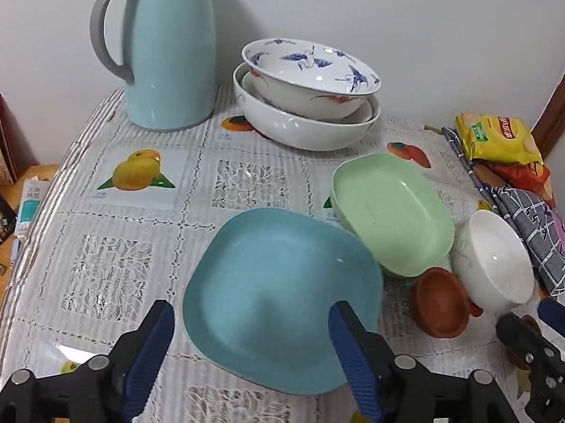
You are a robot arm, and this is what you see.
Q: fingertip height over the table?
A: The drop is 10 cm.
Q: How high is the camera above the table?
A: It's 22 cm up.
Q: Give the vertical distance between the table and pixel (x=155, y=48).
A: Its height is 11 cm.
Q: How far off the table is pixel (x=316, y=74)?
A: Its height is 5 cm.
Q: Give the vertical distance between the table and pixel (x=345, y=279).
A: It's 2 cm up.
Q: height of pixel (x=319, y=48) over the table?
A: It's 9 cm up.
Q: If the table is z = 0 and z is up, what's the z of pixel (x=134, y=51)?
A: It's 11 cm up.
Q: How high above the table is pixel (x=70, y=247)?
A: It's 0 cm up.
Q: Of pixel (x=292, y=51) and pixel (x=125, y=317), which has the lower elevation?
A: It's pixel (x=125, y=317).
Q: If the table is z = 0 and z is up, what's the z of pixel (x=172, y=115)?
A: It's 2 cm up.
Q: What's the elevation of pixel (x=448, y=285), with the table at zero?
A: It's 2 cm up.
